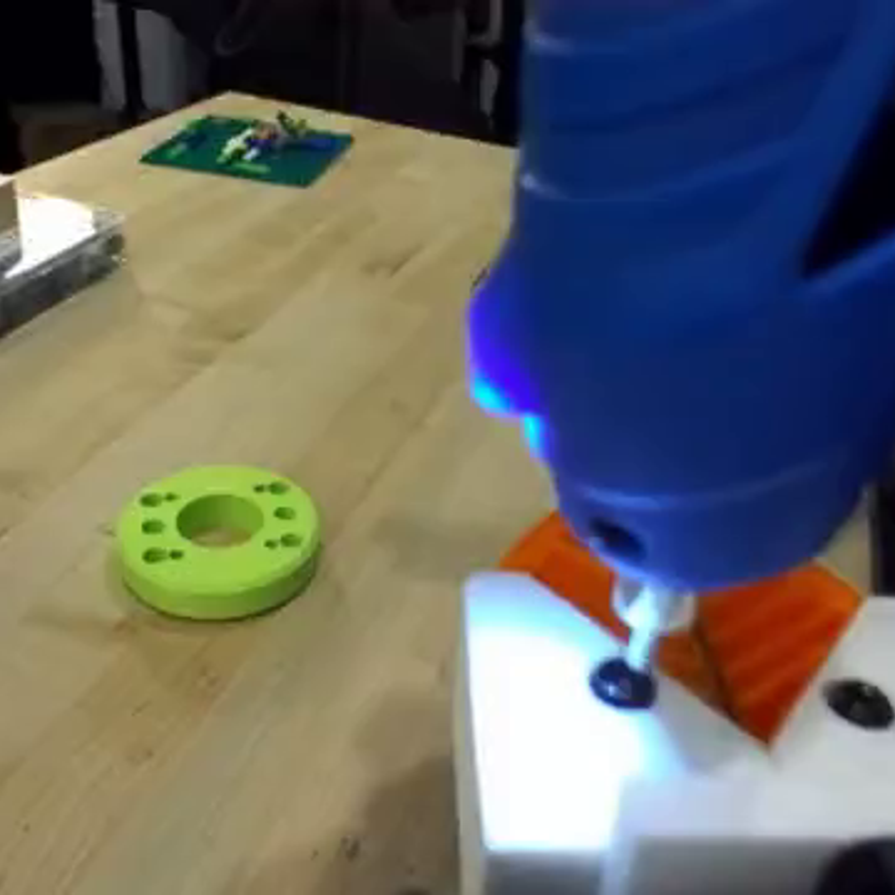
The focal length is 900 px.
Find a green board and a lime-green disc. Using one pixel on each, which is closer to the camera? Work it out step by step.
Green board: at (294, 165), depth: about 85.8 cm
Lime-green disc: at (217, 530), depth: about 41.7 cm
Compare the depths: 41.7 < 85.8
Closer: lime-green disc
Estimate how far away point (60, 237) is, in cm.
61.0
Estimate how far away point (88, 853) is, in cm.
29.2
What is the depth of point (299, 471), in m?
0.47
